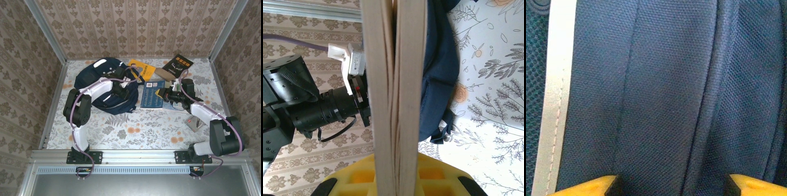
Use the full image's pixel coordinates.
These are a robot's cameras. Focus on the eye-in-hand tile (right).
Q: How far does the backpack at pixel (656, 79) lie from the point of view of this shot? (in centimetres) Roughly is fine.
A: 9 centimetres.
Q: To get the tool pointing straight at the backpack at pixel (656, 79), which way do I go and by how much? (in centimetres) Roughly is fine.
A: Left by 1 centimetre; up by 4 centimetres.
